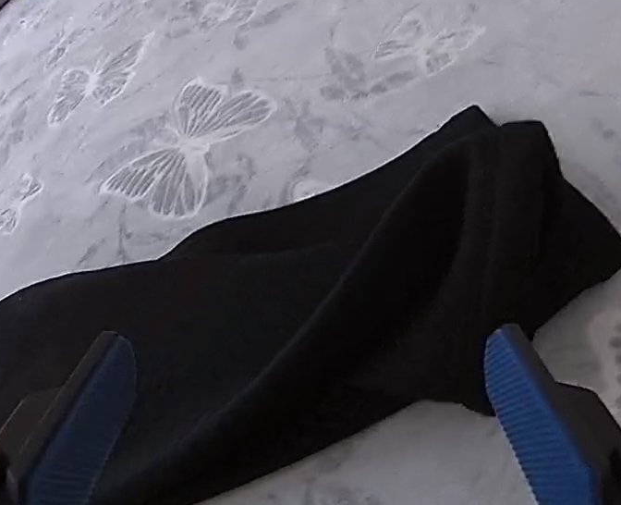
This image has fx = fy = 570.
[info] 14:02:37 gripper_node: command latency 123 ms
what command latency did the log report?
123 ms
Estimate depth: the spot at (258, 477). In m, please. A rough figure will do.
0.22 m
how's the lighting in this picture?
it's fairly dim and flat, so the darkest areas show little detail.
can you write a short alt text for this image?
a gripper with blue ridged pads reaches over crumpled black fabric on a pale surface with a butterfly pattern.
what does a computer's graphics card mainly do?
it renders the images and video that get shown on the screen.
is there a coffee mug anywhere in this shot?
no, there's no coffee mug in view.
